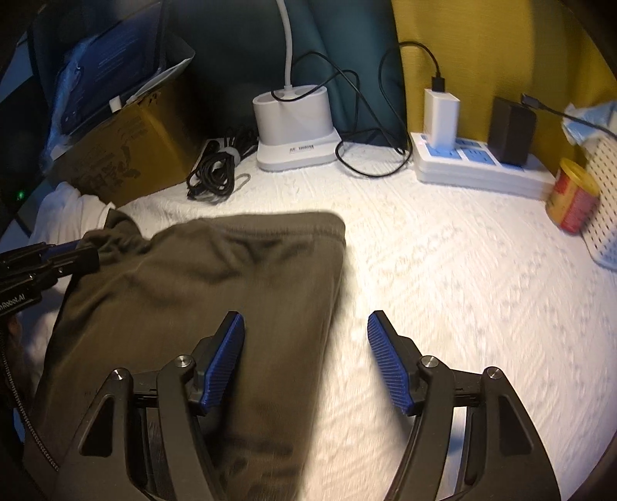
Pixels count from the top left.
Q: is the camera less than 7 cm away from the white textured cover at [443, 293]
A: No
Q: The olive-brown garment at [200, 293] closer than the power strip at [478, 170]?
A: Yes
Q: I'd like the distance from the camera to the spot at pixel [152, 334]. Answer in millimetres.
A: 124 mm
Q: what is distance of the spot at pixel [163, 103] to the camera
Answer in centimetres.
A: 20.8 cm
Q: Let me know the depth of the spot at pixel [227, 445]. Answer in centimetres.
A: 8.2 cm
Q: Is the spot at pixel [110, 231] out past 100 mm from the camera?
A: Yes
